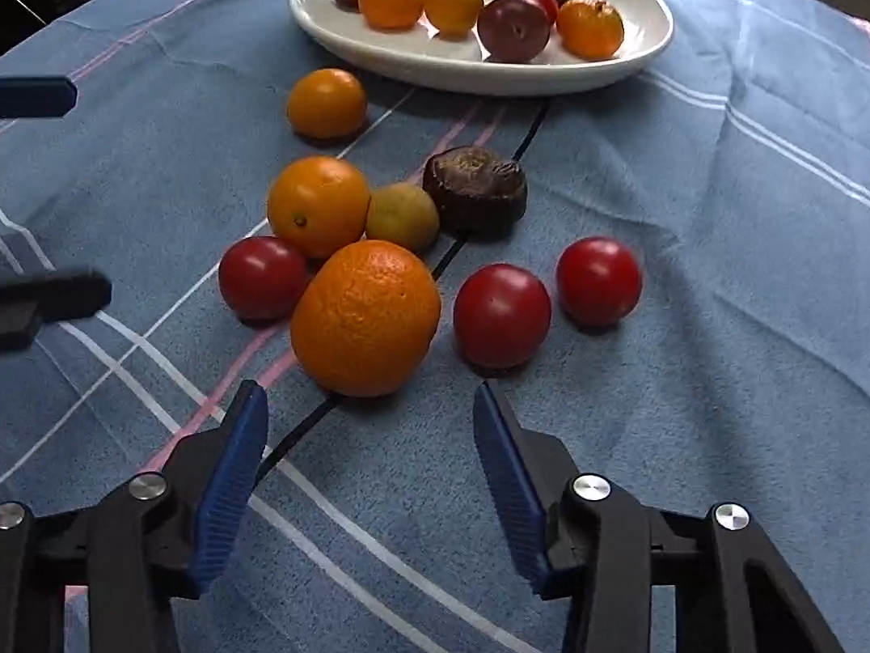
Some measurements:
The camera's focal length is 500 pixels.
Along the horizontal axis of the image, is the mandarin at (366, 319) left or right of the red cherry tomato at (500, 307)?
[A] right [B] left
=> B
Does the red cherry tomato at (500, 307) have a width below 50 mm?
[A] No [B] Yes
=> B
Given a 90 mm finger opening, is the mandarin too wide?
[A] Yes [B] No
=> B
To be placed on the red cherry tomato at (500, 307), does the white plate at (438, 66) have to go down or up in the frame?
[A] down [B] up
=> A
